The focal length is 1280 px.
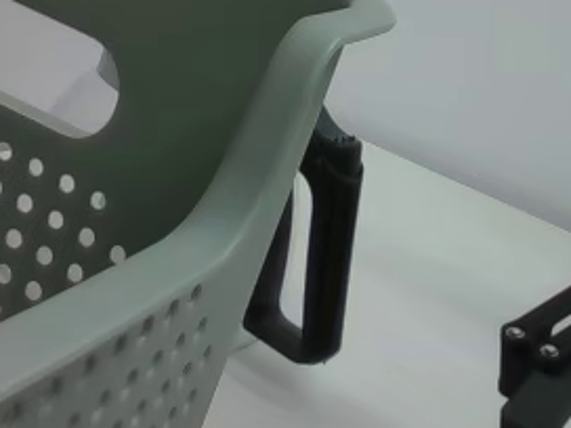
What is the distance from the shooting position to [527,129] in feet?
2.88

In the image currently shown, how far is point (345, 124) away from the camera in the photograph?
36.34 inches

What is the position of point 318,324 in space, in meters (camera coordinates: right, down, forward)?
(0.013, 0.043, 0.502)

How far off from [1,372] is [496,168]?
75.6cm

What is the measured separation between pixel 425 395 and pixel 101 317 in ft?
1.30

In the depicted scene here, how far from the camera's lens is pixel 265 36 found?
29.4cm

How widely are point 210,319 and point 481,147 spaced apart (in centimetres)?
66.4

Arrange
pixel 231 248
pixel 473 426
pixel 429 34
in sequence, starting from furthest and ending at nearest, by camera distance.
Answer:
pixel 429 34 > pixel 473 426 > pixel 231 248

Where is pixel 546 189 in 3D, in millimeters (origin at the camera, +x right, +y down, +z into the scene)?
(181, -17, 881)

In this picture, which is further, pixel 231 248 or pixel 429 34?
pixel 429 34

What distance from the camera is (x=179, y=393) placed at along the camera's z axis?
25.0 centimetres

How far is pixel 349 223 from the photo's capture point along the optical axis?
0.49 metres

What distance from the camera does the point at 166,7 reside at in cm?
30.5

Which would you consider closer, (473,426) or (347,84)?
(473,426)

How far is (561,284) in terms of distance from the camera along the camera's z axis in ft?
2.48

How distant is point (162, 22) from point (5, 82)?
36.4cm

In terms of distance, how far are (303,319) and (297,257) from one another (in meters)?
0.03

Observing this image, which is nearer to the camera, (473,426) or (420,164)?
(473,426)

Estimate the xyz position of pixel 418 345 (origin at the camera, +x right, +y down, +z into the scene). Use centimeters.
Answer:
(6.4, 6.3, 60.9)

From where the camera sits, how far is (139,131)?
313mm

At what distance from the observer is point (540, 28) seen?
0.86 m

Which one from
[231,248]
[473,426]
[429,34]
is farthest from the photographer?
[429,34]

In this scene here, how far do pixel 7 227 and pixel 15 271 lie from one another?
0.038 ft
